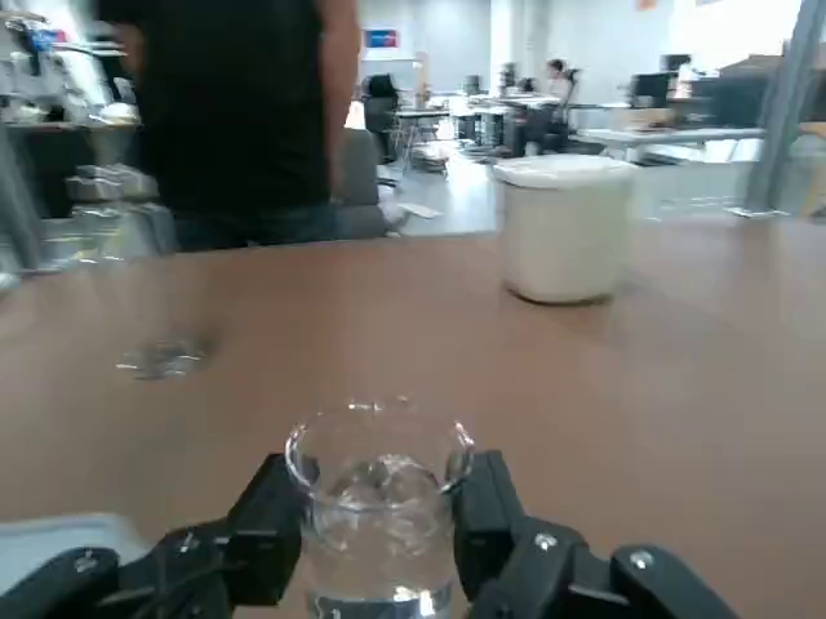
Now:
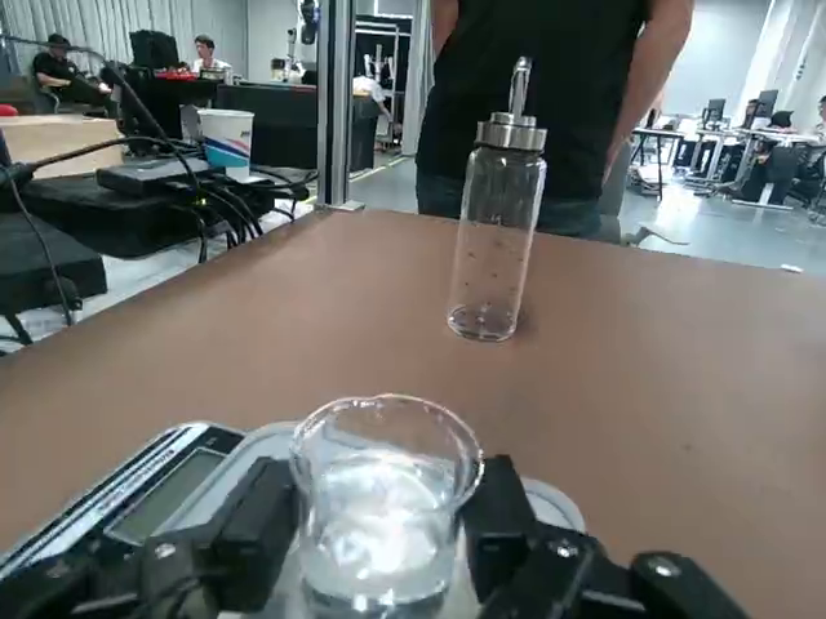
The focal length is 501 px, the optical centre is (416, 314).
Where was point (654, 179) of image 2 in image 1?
[438, 156]
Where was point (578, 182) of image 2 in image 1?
[303, 188]
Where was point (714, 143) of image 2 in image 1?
[480, 114]
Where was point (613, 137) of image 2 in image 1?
[324, 141]
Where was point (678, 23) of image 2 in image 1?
[351, 29]
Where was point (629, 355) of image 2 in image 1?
[296, 352]
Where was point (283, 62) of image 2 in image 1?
[6, 99]
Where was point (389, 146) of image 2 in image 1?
hidden
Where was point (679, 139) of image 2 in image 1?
[448, 116]
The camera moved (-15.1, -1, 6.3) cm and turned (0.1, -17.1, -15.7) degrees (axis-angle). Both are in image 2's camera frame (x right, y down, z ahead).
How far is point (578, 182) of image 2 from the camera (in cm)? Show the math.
Match in image 1: (303, 188)
Lens distortion: small
Without the rotation = (303, 188) rotated by (-0.1, 17.1, 15.7) degrees = (490, 185)
Parallax in x = 490 - 578 = -88 px
Pixels from centre = 490 - 416 = 74 px
Depth = (focal length · move right - pixels from centre · move ahead) / parallax = (501 · (-15.1) - 74 · 6.3) / (-88) = (-7565.1 - 466.2) / (-88) = -8031.3 / (-88) = 91.3 cm
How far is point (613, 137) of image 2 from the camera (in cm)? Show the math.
Match in image 1: (324, 141)
Lens distortion: small
Without the rotation = (324, 141) rotated by (-0.1, 17.1, 15.7) degrees = (523, 143)
Parallax in x = 523 - 613 = -90 px
Pixels from centre = 523 - 416 = 107 px
Depth = (focal length · move right - pixels from centre · move ahead) / parallax = (501 · (-15.1) - 107 · 6.3) / (-90) = (-7565.1 - 674.1) / (-90) = -8239.2 / (-90) = 91.5 cm
